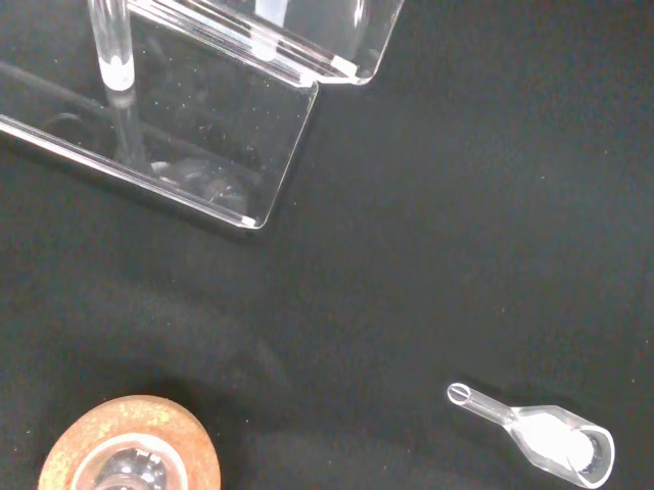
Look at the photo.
Prompt: camera to pixel (x=8, y=433) distance pls
I need it in metres.
Response: Its depth is about 0.295 meters.

Prompt: Pixel (x=462, y=157) — depth in metres?
Response: 0.380 meters.

Prompt: How far is pixel (x=164, y=158) from where the picture was taken in metres?
Response: Somewhere near 0.333 meters.

Prompt: I need to know which is nearer the camera, pixel (x=522, y=209) or pixel (x=5, y=270).
Response: Pretty sure it's pixel (x=5, y=270).

